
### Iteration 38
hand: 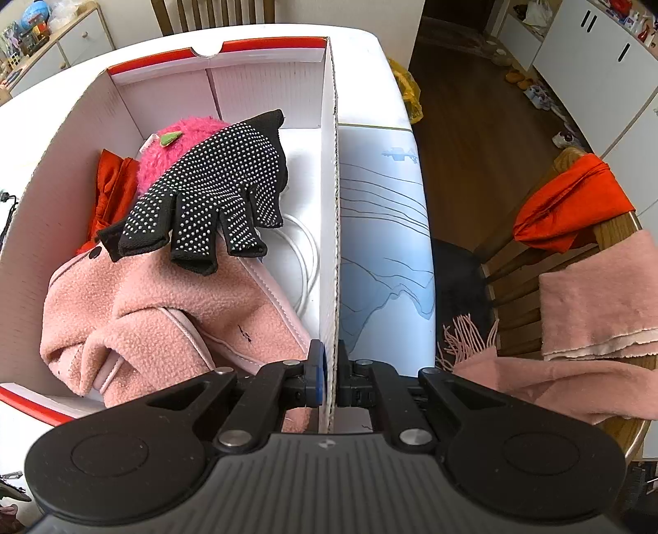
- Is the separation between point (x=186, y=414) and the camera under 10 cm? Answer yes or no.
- Yes.

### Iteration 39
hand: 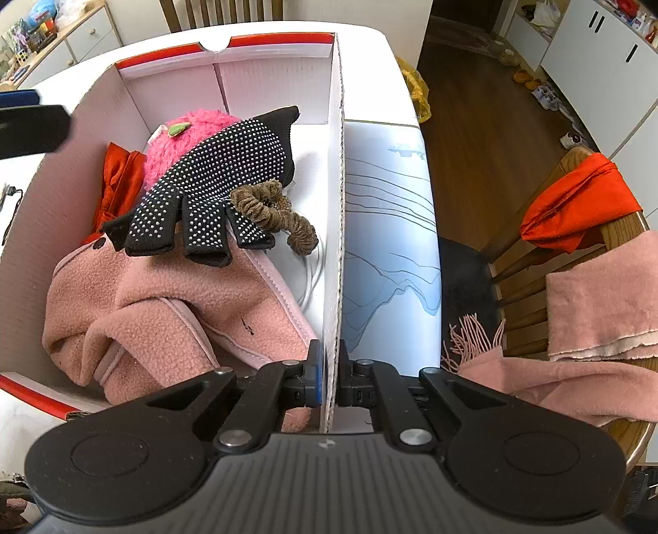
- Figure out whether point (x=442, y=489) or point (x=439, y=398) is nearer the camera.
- Point (x=442, y=489) is in front.

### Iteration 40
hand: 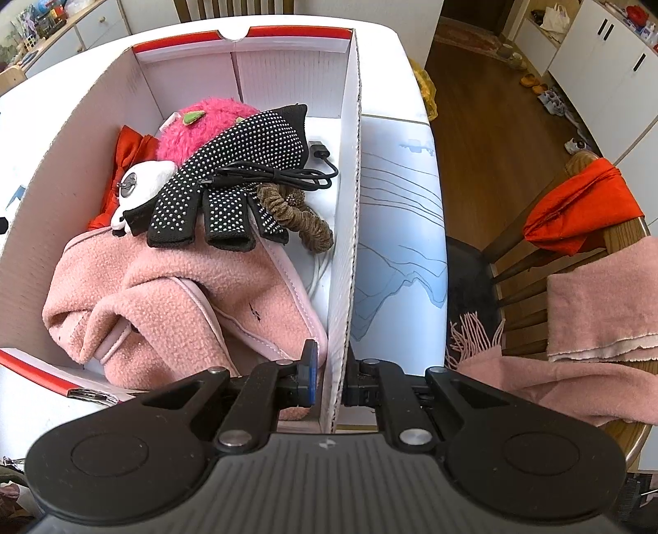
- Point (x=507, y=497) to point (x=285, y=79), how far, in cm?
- Approximately 31.9 cm.
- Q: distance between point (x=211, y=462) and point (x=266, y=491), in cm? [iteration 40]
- approx 1.4 cm
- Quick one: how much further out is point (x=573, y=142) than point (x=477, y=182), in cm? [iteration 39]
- Point (x=573, y=142) sits 21.0 cm further back.
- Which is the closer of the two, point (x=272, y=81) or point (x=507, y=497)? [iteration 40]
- The nearer one is point (x=507, y=497).
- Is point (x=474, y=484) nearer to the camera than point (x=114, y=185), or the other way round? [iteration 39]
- Closer: point (x=474, y=484)
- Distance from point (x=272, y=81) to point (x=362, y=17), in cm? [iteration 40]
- Approximately 90.4 cm.
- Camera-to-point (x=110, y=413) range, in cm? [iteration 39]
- Maybe 5.6 cm.
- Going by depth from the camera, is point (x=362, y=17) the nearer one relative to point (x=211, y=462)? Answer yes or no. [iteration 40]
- No.
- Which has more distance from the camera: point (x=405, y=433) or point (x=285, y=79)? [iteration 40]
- My answer is point (x=285, y=79).
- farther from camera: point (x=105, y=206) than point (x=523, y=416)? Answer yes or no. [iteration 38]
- Yes.
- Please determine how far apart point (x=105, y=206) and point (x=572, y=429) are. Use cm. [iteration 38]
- Around 30.2 cm, point to point.
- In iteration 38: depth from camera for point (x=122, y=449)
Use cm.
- Point (x=122, y=449) sits about 4.5 cm away.
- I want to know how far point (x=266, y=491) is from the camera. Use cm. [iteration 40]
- Roughly 4.4 cm from the viewpoint.
